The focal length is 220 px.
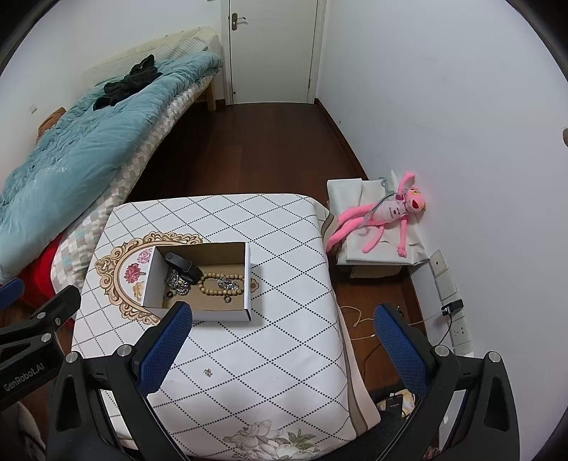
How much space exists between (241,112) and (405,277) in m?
1.891

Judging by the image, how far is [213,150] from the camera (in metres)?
1.387

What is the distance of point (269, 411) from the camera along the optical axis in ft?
0.876

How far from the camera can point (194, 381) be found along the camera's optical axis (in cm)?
28.5

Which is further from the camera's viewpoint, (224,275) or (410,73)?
(410,73)

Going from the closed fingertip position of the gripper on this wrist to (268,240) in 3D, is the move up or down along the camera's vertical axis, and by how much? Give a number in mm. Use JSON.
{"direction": "up", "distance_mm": 37}

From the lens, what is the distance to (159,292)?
1.146ft

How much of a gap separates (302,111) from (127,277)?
80.27 inches

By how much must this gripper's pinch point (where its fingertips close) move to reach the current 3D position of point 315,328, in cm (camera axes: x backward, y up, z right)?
(-22.1, -11.3, 5.6)

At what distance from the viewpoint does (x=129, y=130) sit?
56.0 cm

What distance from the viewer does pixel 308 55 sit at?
4.930ft

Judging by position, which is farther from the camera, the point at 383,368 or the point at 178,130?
the point at 178,130

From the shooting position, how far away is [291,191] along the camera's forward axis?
1.175 metres

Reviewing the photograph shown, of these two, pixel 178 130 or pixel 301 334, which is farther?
pixel 178 130

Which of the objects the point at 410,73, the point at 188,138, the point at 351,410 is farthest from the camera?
the point at 188,138

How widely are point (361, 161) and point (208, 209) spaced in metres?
1.042

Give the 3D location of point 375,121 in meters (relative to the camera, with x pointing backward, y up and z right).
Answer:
(-0.946, 0.624, 0.485)

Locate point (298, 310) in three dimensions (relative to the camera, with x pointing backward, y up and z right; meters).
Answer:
(-0.370, -0.122, 0.028)

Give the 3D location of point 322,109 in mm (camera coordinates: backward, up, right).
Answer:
(-1786, 1242, 387)

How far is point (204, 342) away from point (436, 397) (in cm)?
36.0

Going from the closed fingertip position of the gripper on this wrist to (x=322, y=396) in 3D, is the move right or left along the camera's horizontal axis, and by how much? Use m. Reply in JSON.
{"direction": "right", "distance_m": 0.063}

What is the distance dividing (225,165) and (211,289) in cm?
108.1

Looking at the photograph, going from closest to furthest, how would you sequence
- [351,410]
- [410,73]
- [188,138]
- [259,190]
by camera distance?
[351,410] → [410,73] → [259,190] → [188,138]

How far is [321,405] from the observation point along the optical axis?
27.3 centimetres

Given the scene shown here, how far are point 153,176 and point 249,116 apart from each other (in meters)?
1.017

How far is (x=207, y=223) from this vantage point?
0.470 meters

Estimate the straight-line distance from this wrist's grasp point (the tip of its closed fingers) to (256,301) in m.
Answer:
0.262
